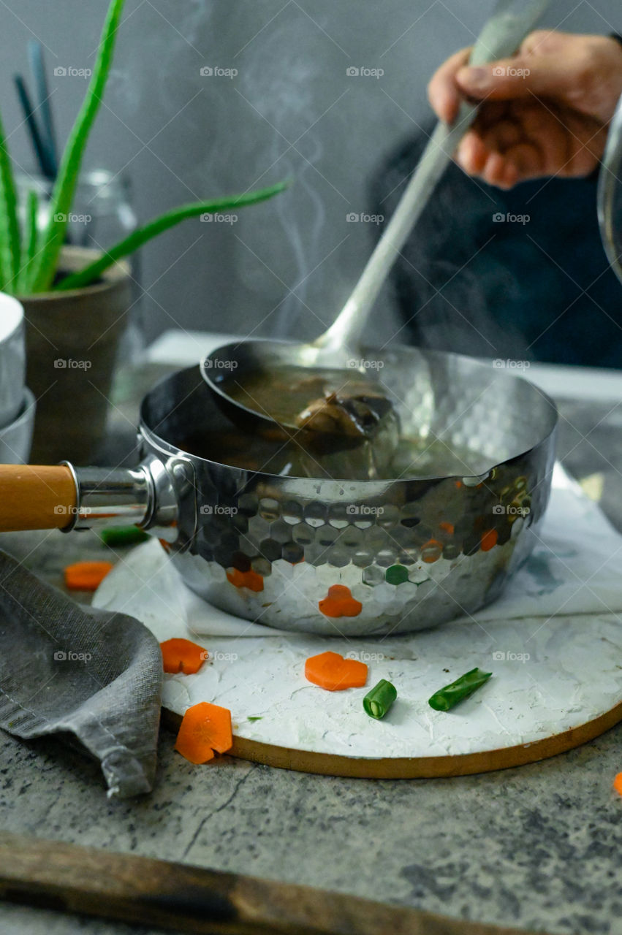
the pot rim @ [340, 481] measured length (meters): 0.17
est. length of the sliced green onion @ [458, 690] (meters): 0.03
true width of the hammered metal pot @ [364, 520] (meters): 0.16
